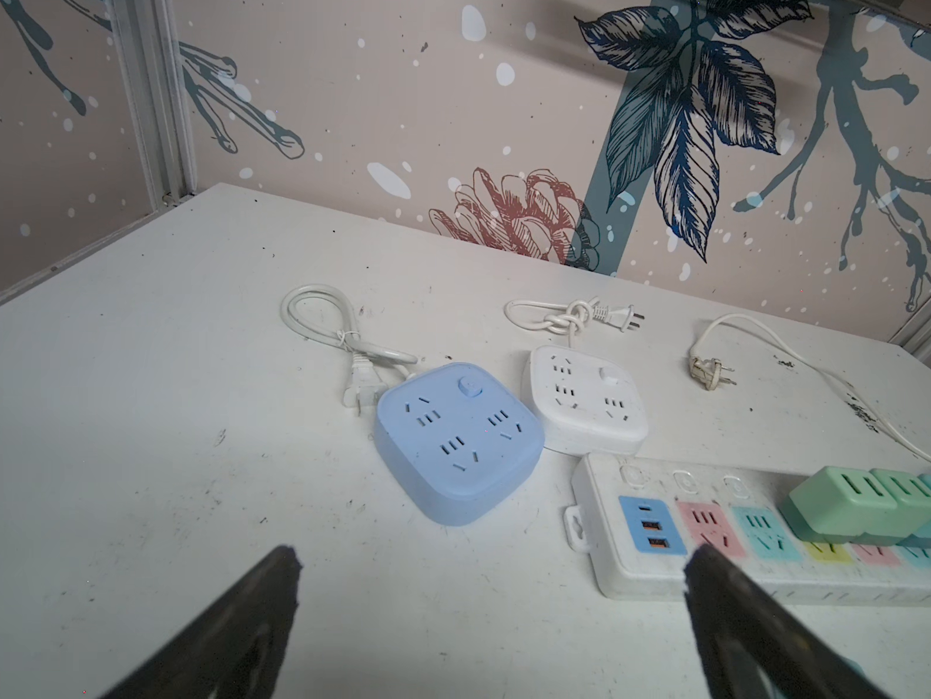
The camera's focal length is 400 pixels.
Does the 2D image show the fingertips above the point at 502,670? yes
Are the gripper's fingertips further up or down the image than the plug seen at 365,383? down
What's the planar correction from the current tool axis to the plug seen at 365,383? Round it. 9 cm to the left, then 7 cm down
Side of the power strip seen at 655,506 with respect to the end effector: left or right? right
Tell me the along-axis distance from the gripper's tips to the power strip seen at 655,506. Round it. 12 cm
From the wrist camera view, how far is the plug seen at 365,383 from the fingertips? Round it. 22 cm
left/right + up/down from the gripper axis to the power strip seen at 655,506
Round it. 11 cm to the right, then 11 cm down
